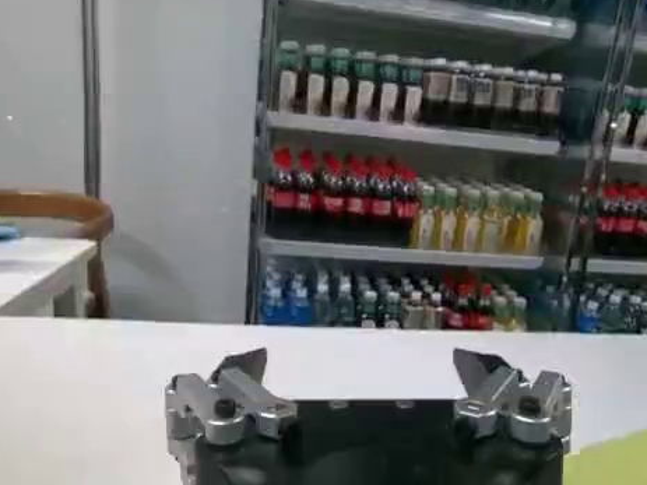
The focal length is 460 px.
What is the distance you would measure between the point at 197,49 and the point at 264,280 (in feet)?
3.012

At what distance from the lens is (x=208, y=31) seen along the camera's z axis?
1718 mm

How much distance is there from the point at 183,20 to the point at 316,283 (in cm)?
109.4

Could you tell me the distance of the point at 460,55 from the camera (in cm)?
161.7

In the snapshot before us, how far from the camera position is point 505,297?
5.009 ft

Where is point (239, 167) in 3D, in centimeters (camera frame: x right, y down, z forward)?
(-32.7, -29.5, 181.7)

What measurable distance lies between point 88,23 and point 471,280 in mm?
1631

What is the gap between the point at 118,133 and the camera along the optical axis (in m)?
1.775

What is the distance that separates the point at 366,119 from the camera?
1.332 m

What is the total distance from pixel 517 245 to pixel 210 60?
1.282 m

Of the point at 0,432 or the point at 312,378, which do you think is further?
the point at 312,378

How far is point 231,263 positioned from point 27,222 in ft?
2.361

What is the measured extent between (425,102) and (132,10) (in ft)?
3.736

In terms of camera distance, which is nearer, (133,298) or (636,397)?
(636,397)

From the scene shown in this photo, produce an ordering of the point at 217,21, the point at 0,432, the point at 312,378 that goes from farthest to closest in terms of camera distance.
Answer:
the point at 217,21
the point at 312,378
the point at 0,432

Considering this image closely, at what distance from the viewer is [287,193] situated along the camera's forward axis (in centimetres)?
132.6

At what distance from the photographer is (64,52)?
170.0 centimetres

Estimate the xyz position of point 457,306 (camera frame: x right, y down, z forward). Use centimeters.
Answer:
(42.3, 20.3, 144.1)

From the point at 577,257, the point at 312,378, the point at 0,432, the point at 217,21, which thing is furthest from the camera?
the point at 217,21

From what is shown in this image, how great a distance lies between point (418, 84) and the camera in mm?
1329

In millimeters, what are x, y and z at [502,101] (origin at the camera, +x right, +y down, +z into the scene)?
(536, -422, 1365)

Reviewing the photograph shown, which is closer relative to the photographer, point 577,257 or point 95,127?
point 577,257

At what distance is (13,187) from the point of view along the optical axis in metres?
1.784
